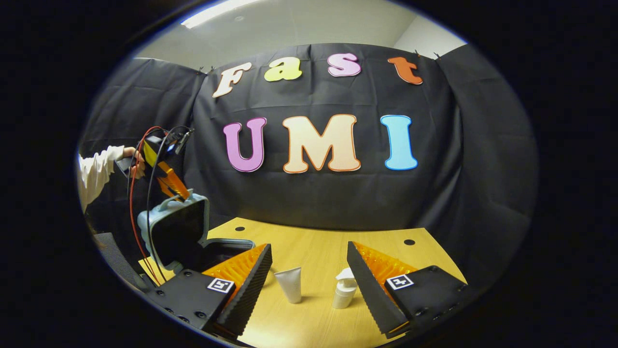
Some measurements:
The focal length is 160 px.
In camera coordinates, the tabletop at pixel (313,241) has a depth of 0.69 metres.
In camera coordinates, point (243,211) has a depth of 0.90 metres.
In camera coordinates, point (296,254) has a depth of 0.58 metres.
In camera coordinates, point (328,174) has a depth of 0.75 metres.
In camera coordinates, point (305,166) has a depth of 0.76 metres.
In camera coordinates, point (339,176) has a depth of 0.73 metres.
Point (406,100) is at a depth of 0.63 metres.
